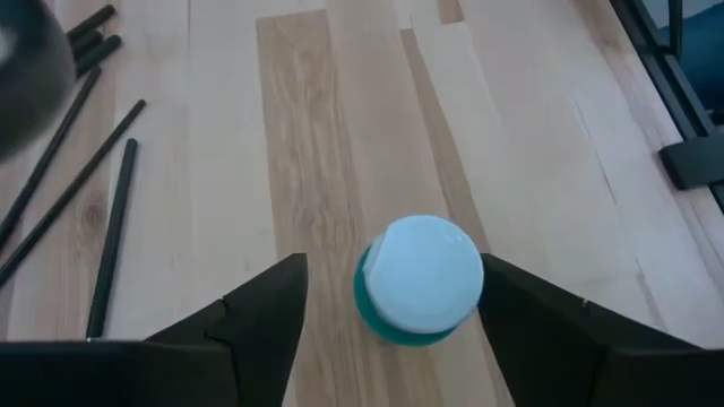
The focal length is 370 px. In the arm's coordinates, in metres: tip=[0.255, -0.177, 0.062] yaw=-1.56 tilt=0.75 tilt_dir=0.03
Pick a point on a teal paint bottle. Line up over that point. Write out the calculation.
Teal paint bottle: at (417, 282)
Going straight down, the gripper lands at: (398, 271)
Offset right in the image: about 0.003 m
Offset up in the image: about -0.009 m
Image right, in the arm's axes = (cos(yaw), sin(yaw)) = (cos(-1.56), sin(-1.56)) = (0.011, -1.000)
Image up, in the arm's axes = (-sin(yaw), cos(yaw)) = (1.000, 0.011)
Move = offset right * image right + offset up * image up = 0.003 * (0.011, -1.000) + (-0.009) * (1.000, 0.011) = (-0.009, -0.003) m
Goal = tip + move = (0.255, -0.177) + (-0.009, -0.003) = (0.246, -0.180) m
Distance to move = sqrt((-0.009)^2 + (-0.003)^2) = 0.009 m
Lined up before the move (within 0.02 m)? 0.009 < 0.02, so yes
